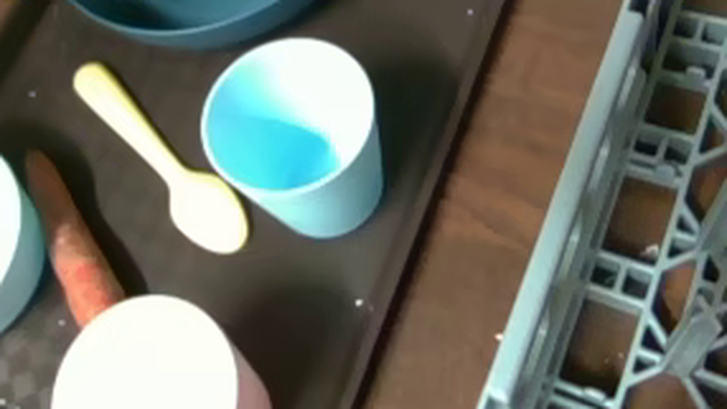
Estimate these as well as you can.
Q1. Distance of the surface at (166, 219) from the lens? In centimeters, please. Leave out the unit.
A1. 44.0

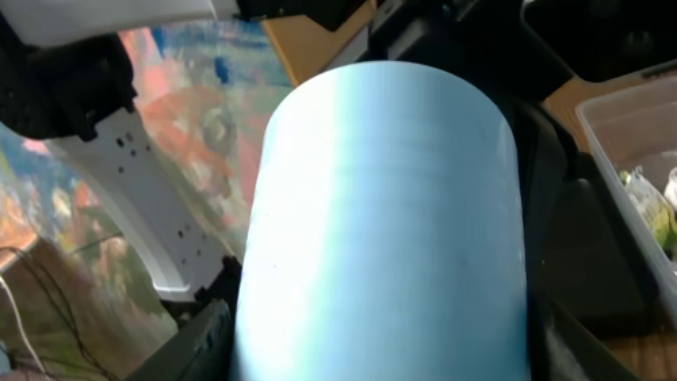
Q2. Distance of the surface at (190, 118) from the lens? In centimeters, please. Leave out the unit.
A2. 106.2

